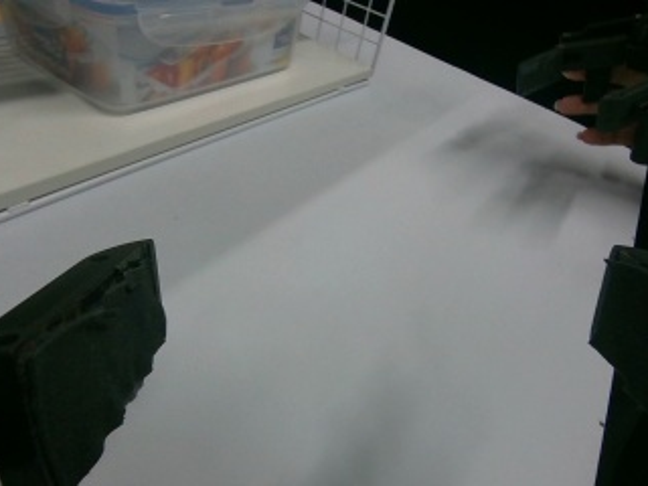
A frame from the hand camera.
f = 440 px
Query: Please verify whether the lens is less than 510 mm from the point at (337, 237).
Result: yep
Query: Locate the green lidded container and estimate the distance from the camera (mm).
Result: no green lidded container visible
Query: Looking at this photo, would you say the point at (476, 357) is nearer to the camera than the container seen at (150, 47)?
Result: yep
